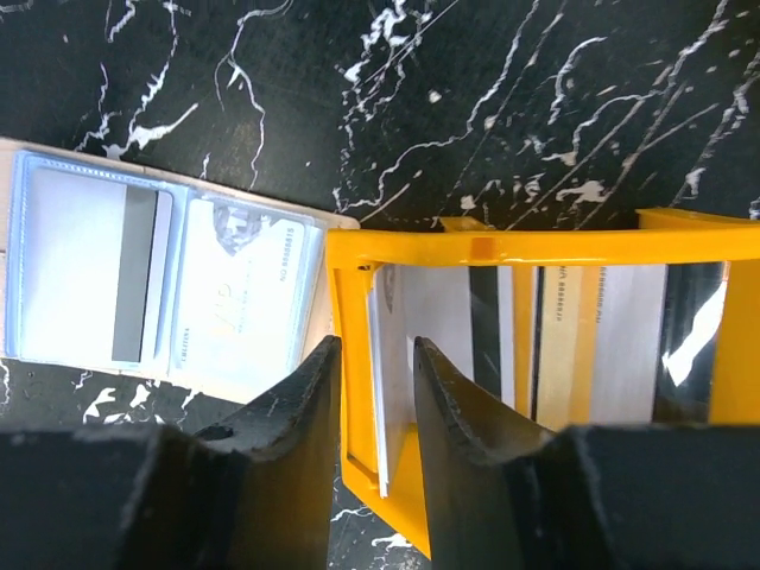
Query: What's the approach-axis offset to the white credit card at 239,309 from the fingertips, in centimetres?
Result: The white credit card at 239,309: 5.3 centimetres.
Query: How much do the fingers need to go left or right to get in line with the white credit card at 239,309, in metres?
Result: 0.067 metres left to line up with the white credit card at 239,309.
